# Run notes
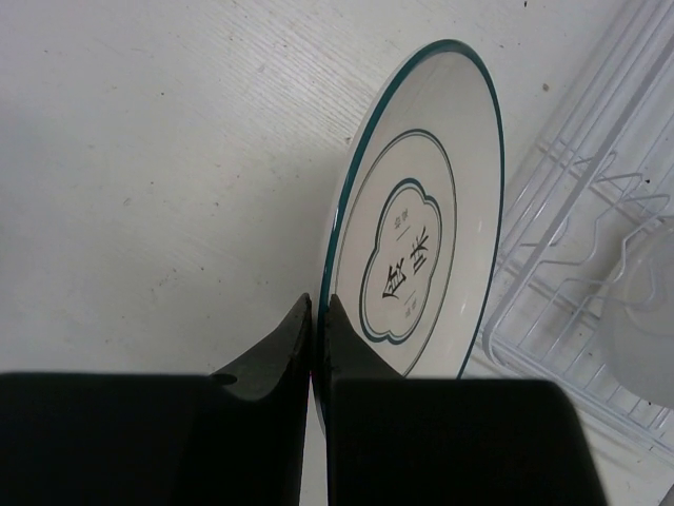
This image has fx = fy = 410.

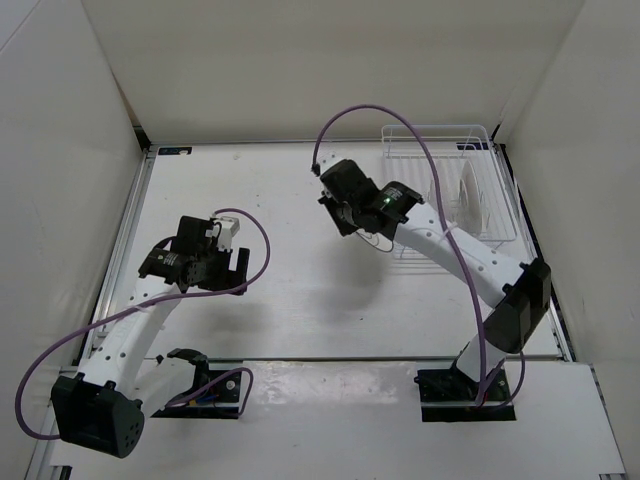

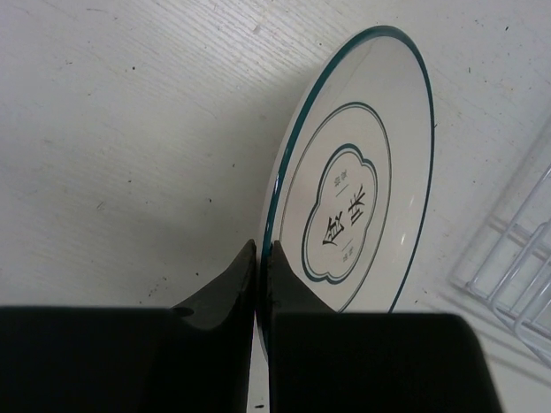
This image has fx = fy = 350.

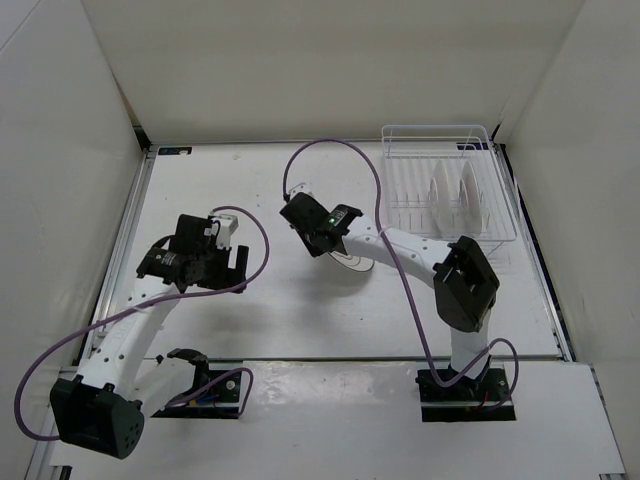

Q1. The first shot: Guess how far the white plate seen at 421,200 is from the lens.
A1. ~19.3 cm

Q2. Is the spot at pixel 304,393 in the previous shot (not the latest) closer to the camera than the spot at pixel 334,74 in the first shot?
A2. Yes

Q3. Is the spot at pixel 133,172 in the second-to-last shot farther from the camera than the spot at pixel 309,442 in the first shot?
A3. Yes

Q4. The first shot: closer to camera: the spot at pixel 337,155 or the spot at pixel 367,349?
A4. The spot at pixel 367,349

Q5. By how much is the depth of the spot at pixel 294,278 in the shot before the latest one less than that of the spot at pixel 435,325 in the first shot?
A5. 13.0 cm

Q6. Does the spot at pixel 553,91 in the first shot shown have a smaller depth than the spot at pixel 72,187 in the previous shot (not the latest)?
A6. No

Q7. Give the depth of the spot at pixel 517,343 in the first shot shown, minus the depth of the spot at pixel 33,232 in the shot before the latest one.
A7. 18.3 cm

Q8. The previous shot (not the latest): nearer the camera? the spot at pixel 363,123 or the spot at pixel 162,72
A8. The spot at pixel 363,123

